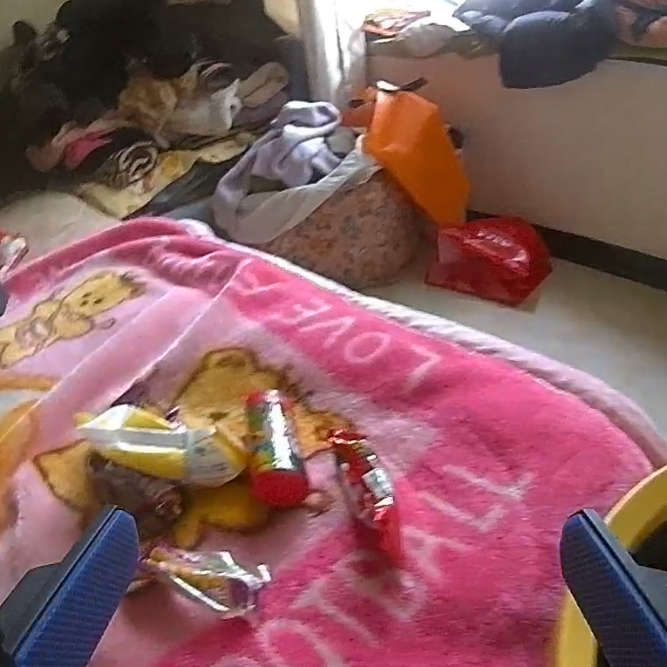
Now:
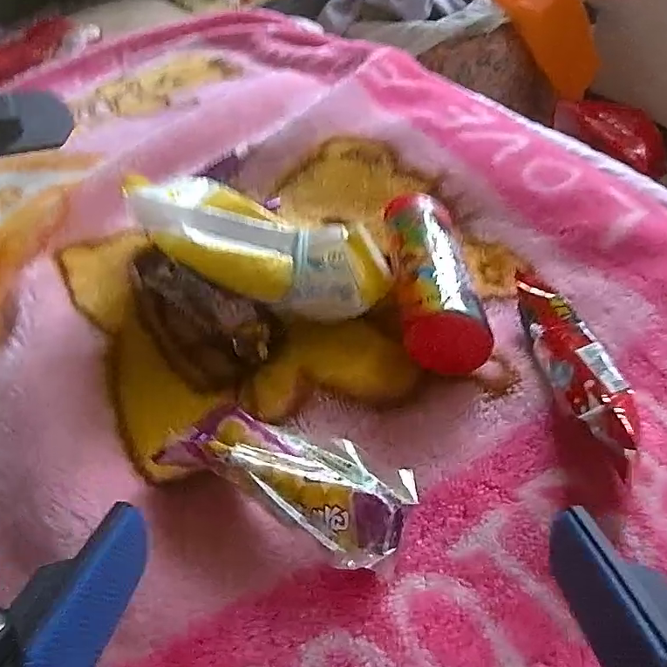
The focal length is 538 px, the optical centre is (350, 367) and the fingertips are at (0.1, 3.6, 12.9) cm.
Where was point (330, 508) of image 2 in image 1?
[215, 587]
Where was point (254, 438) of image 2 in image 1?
[171, 557]
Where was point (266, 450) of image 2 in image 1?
[177, 562]
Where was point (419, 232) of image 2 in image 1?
[261, 419]
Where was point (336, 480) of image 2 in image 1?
[217, 573]
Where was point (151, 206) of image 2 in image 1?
[91, 432]
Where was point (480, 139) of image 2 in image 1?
[315, 329]
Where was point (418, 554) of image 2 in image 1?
[273, 609]
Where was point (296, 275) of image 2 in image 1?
[189, 461]
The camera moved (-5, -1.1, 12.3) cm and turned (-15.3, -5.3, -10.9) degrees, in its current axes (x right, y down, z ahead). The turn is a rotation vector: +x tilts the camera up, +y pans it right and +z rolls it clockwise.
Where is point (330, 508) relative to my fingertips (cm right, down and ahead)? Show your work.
Match in image 1: (215, 587)
Lens distortion: too large to triangulate
Depth: about 14.3 cm
Right of the camera = (x - centre x) * depth / focal length = (330 - 350) * 14.3 / 538 = -0.5 cm
Down from the camera = (y - centre y) * depth / focal length = (508 - 367) * 14.3 / 538 = 3.7 cm
Offset = (right, down, depth) - fingertips = (-0.5, 3.7, 14.3) - (0.1, 3.6, 12.9) = (-0.6, 0.1, 1.4) cm
Would the fingertips close on that exact spot? maybe
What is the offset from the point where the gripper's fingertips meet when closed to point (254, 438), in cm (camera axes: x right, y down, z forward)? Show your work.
Match in image 1: (171, 557)
Lens distortion: too large to triangulate
Depth: about 15.0 cm
Right of the camera = (x - centre x) * depth / focal length = (254 - 350) * 15.0 / 538 = -2.7 cm
Down from the camera = (y - centre y) * depth / focal length = (438 - 367) * 15.0 / 538 = 2.0 cm
Offset = (right, down, depth) - fingertips = (-2.7, 2.0, 15.0) - (0.1, 3.6, 12.9) = (-2.8, -1.6, 2.1) cm
Would the fingertips close on that exact spot? no
